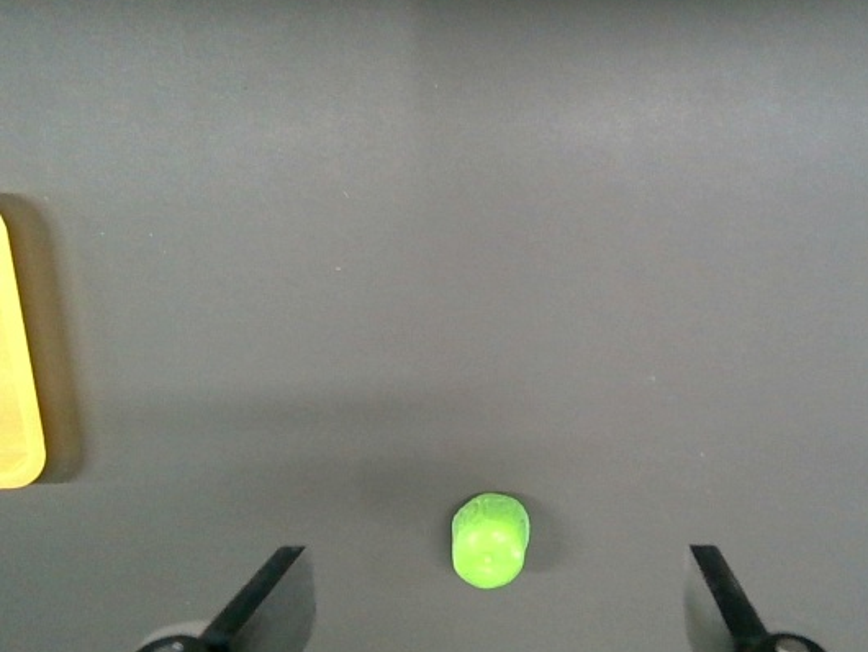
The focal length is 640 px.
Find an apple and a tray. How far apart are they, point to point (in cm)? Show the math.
Apple: at (490, 541), depth ≈ 53.6 cm
Tray: at (18, 361), depth ≈ 54.1 cm
Difference in the image plane ≈ 43.5 cm
Depth difference = 54.1 - 53.6 = 0.5 cm
Straight-line distance = sqrt(difference in the image plane^2 + depth difference^2) = sqrt(43.5^2 + 0.5^2) = 43.5 cm
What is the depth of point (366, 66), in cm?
51.6
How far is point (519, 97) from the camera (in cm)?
52.1
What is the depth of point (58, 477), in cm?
59.0
